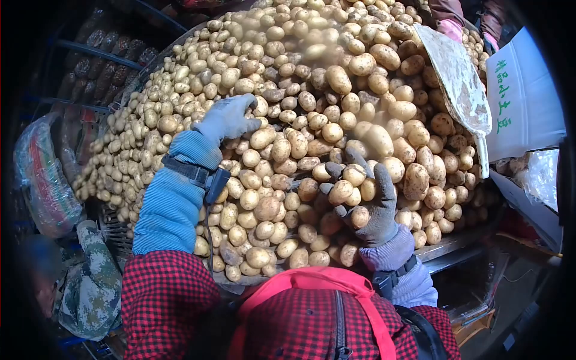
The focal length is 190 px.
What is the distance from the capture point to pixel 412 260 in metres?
0.278

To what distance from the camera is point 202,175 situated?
0.275 m

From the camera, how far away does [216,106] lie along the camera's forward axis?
1.035 ft

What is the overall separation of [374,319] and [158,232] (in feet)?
1.020

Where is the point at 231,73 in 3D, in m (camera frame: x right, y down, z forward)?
(-0.149, -0.272, 0.382)

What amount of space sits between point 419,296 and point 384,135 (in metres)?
0.333

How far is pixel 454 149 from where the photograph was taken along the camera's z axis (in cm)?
28.7

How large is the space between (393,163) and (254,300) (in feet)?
1.008

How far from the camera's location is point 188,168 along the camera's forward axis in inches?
10.17

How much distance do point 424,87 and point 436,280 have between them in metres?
0.715

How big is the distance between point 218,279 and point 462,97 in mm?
780

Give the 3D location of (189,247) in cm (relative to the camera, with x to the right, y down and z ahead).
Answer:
(-16.7, 10.5, 25.6)

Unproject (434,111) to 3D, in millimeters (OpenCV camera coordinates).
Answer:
(315, -158, 292)

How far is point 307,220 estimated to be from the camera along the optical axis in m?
0.408

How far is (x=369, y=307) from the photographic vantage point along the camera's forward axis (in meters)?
0.157

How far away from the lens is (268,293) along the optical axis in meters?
0.198

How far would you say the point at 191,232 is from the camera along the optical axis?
261 millimetres

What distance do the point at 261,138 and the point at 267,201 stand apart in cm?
13.4
